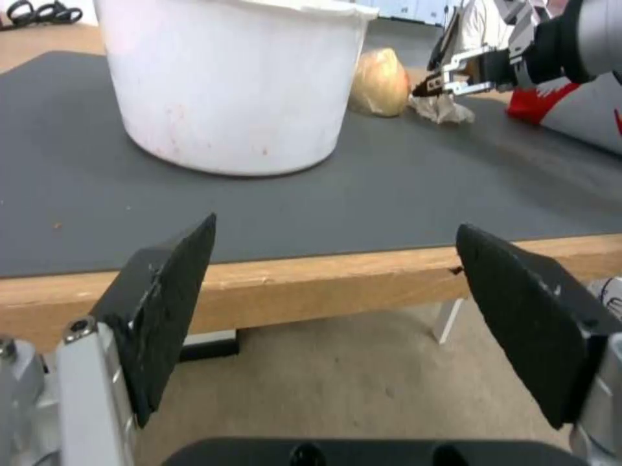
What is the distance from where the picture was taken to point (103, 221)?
0.564 ft

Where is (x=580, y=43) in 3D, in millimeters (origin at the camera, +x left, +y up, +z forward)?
(-258, 137, 297)

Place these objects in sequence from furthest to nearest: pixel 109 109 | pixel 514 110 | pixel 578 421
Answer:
pixel 514 110 > pixel 109 109 > pixel 578 421

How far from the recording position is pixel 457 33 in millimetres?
2060

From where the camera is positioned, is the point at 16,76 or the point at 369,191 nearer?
the point at 369,191

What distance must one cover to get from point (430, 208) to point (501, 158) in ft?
0.591

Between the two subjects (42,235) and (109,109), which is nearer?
(42,235)

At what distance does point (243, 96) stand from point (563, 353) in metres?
0.179

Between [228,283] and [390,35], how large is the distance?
131.56 inches

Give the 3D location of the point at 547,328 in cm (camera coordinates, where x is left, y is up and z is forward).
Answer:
(-6.3, -1.9, 8.2)

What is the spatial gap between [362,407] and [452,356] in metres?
0.436

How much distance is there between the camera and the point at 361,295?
0.184m

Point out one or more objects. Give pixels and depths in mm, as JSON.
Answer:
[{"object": "bowl", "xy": [233, 84], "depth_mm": 190}]

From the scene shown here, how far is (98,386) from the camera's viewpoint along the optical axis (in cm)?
6.3

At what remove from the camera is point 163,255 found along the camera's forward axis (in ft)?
0.311

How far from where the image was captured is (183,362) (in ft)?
3.417

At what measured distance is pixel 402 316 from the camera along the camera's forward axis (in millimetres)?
1335

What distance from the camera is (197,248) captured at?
0.110 m
